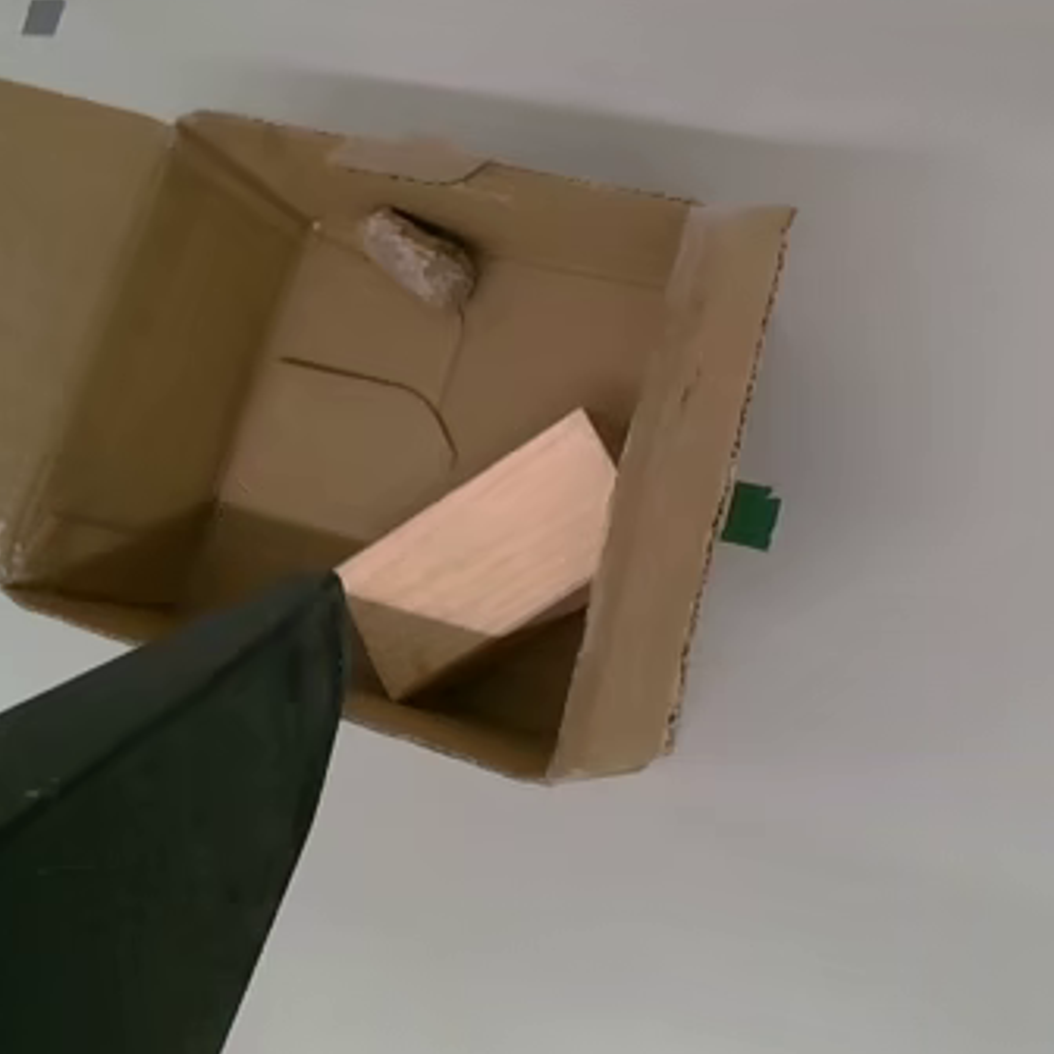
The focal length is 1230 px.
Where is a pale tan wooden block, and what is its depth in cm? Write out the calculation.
Position in the image: (509, 544)
Edge pixels: (449, 496), (529, 620)
Span in the image = √((529 - 449)² + (620 - 496)²) = 148 px
True span ≈ 5.9 cm
Depth = focal length · true span / span in the image = 1230 · 5.9 / 148 = 49.0 cm
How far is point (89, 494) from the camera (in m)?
0.489
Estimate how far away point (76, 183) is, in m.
0.470
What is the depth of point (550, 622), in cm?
50.7
